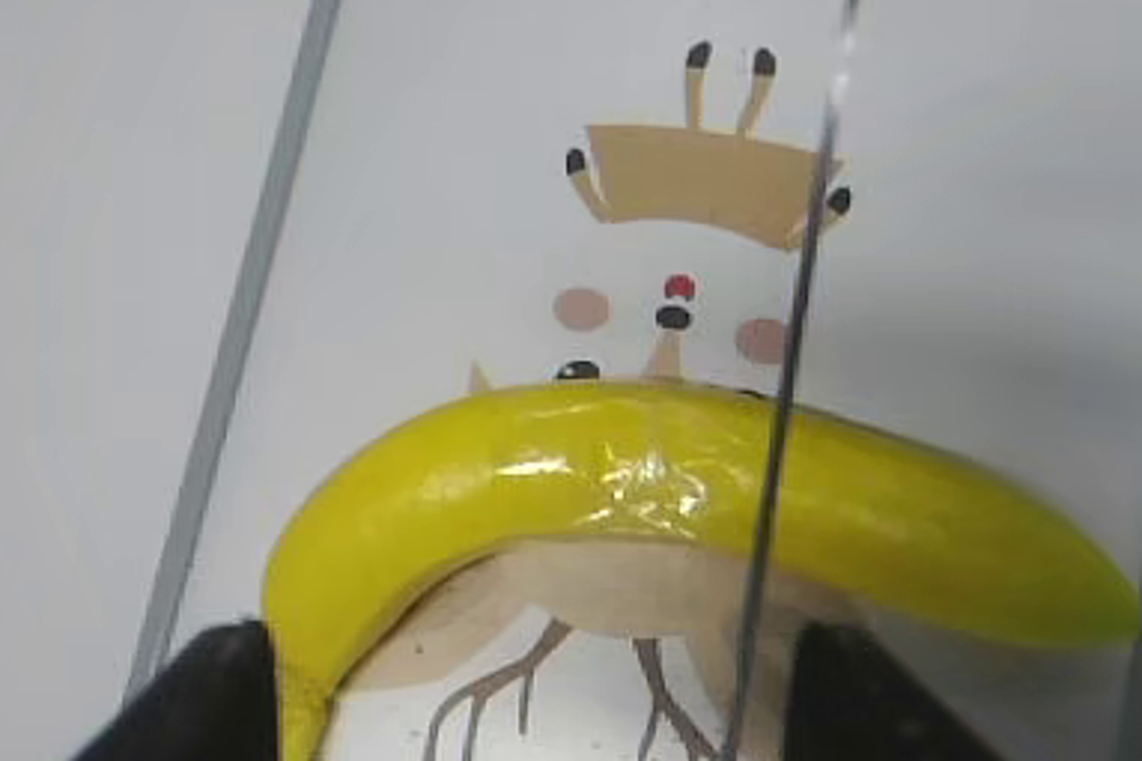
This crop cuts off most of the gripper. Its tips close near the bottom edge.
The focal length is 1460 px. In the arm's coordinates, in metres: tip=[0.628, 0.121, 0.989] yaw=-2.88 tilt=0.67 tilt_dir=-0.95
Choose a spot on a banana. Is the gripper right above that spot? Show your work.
Banana: at (526, 496)
Where the gripper would land: (780, 742)
Error right in the picture ≈ -0.046 m
Error up in the picture ≈ 0.049 m
Picture right, in the arm's axes = (cos(yaw), sin(yaw)) = (cos(-2.88), sin(-2.88)) = (-0.966, -0.259)
Picture up, in the arm's axes = (-sin(yaw), cos(yaw)) = (0.259, -0.966)
Move = error right × picture right + error up × picture up = -0.046 × (-0.966, -0.259) + 0.049 × (0.259, -0.966) = (0.057, -0.035) m
Goal = tip + move = (0.628, 0.121) + (0.057, -0.035) = (0.685, 0.086) m
Distance to move = √(0.057² + (-0.035)²) = 0.067 m
Lined up (within 0.02 m)? 0.067 ≥ 0.02, so no
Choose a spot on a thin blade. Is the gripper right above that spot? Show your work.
Thin blade: at (782, 416)
Where the gripper would land: (780, 742)
Error right in the picture ≈ 0.006 m
Error up in the picture ≈ 0.065 m
Picture right, in the arm's axes = (cos(yaw), sin(yaw)) = (cos(-2.88), sin(-2.88)) = (-0.966, -0.259)
Picture up, in the arm's axes = (-sin(yaw), cos(yaw)) = (0.259, -0.966)
Move = error right × picture right + error up × picture up = 0.006 × (-0.966, -0.259) + 0.065 × (0.259, -0.966) = (0.011, -0.064) m
Goal = tip + move = (0.628, 0.121) + (0.011, -0.064) = (0.639, 0.057) m
Distance to move = √(0.011² + (-0.064)²) = 0.065 m
Lined up (within 0.02 m)? 0.065 ≥ 0.02, so no
